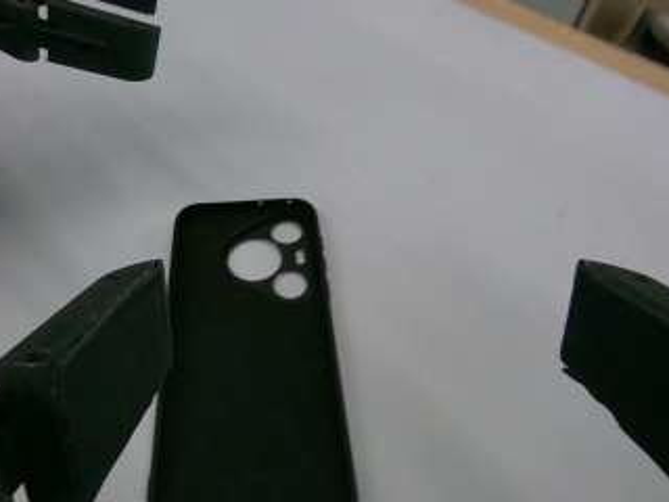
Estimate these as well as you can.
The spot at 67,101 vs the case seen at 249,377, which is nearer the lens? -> The case seen at 249,377
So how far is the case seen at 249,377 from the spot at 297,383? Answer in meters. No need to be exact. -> 0.02 m
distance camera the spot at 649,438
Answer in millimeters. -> 76 mm
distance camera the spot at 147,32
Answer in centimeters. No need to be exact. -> 18 cm
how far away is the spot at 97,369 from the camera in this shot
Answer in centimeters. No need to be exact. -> 7 cm
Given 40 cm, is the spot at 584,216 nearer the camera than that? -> Yes
